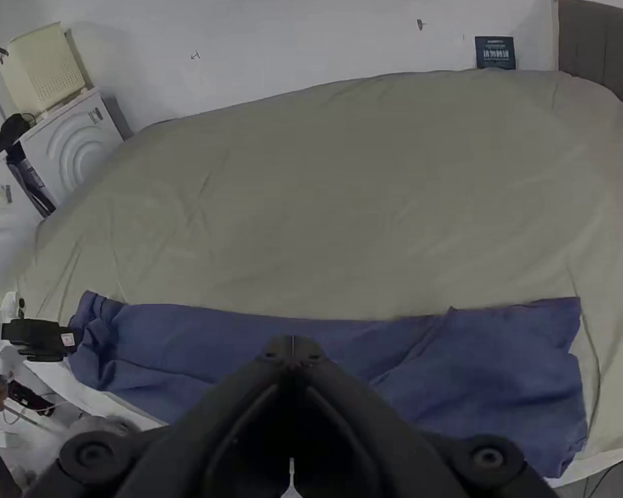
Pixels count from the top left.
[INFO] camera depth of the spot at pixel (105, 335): 33.5 centimeters.
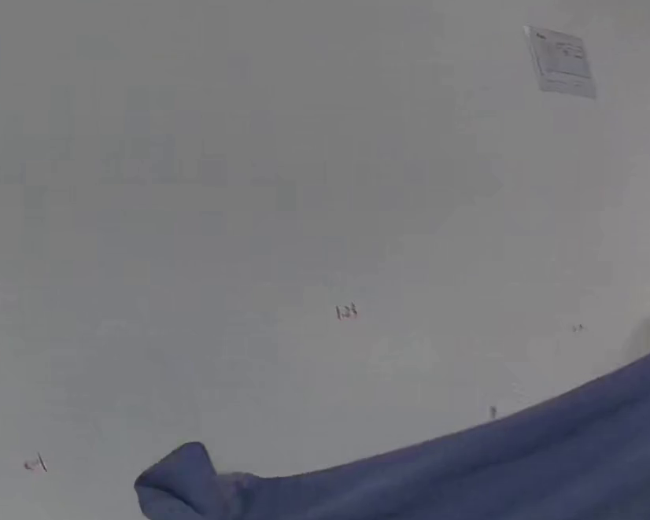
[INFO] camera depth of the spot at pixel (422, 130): 86.5 centimeters.
